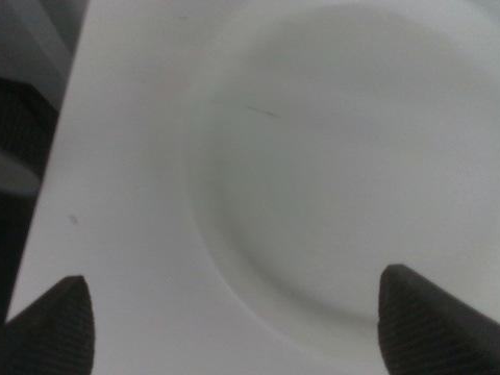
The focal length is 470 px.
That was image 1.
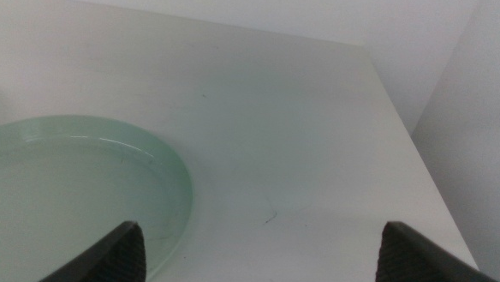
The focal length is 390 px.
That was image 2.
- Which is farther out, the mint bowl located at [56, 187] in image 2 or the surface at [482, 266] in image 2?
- Looks like the surface at [482, 266] in image 2.
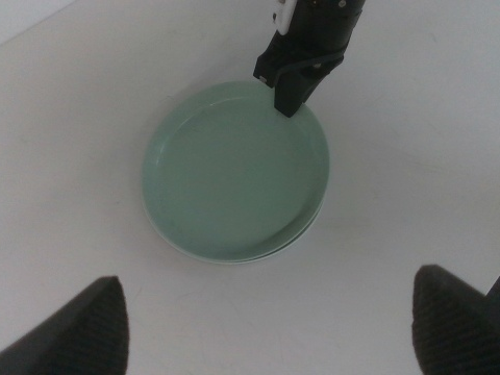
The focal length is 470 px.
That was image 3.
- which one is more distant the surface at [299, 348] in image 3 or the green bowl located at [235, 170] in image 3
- The green bowl located at [235, 170] in image 3 is deeper.
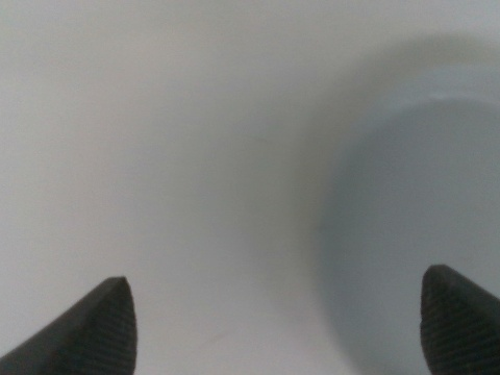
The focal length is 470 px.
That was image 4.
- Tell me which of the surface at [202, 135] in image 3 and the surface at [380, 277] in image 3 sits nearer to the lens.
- The surface at [380, 277] in image 3, by the look of it.
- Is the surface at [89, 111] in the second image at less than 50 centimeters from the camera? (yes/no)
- yes
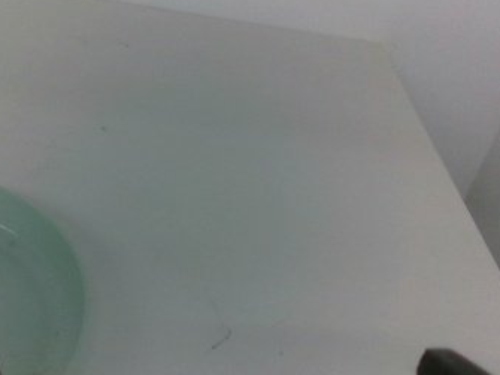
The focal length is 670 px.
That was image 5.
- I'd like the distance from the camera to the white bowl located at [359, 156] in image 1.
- Roughly 23.3 centimeters.
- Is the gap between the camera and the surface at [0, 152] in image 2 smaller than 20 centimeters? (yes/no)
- no
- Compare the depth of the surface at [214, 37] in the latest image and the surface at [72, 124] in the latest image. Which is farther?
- The surface at [214, 37] in the latest image is more distant.
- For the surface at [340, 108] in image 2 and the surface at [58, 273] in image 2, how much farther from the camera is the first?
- That's about 38.0 centimeters.
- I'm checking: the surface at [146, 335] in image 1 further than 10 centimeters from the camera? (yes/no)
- yes
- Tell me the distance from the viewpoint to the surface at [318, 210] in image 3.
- I'd say 44.2 centimeters.
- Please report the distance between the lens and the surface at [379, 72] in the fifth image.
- That's 59.8 centimeters.
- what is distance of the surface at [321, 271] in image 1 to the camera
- Approximately 22.2 centimeters.
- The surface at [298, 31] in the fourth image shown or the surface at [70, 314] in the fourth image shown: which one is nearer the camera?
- Closer: the surface at [70, 314] in the fourth image shown
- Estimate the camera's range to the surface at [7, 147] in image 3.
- About 52.7 centimeters.
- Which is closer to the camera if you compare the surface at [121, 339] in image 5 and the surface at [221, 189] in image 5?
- Looks like the surface at [121, 339] in image 5.
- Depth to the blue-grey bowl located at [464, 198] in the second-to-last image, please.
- Approximately 23.2 centimeters.
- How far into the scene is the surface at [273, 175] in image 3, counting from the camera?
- Roughly 48.0 centimeters.
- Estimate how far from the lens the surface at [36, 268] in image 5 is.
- Depth: 30.5 centimeters.
